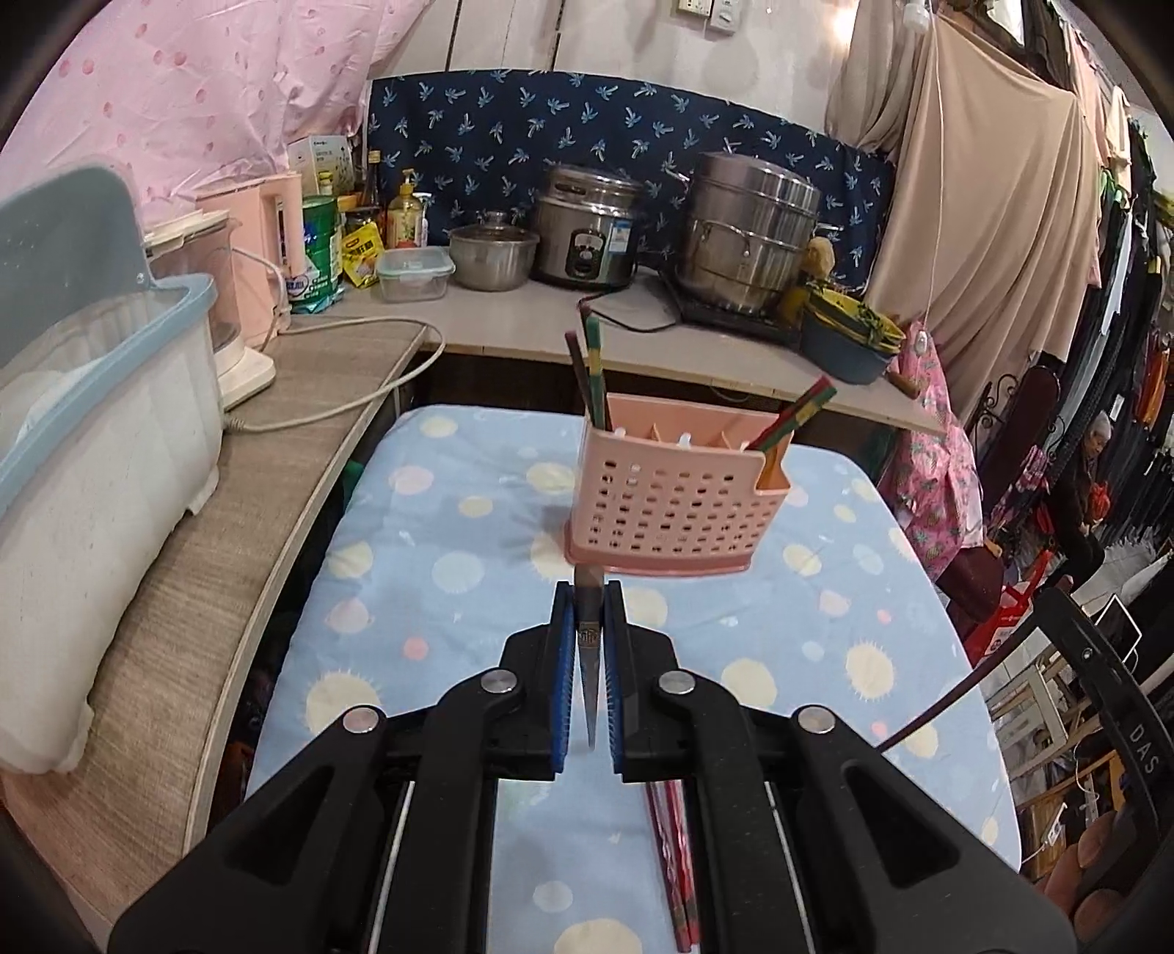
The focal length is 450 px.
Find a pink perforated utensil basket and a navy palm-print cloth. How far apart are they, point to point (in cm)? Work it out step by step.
Pink perforated utensil basket: at (662, 505), depth ~ 35.9 cm
Navy palm-print cloth: at (478, 137), depth ~ 88.9 cm
Offset across the image ~ 94.8 cm
Depth offset = 88.9 - 35.9 = 53.0 cm
Straight-line distance = sqrt(offset across the image**2 + depth offset**2) = sqrt(94.8**2 + 53.0**2) = 108.6 cm
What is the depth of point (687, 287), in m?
0.884
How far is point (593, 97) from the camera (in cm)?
82.0
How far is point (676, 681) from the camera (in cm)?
7.5
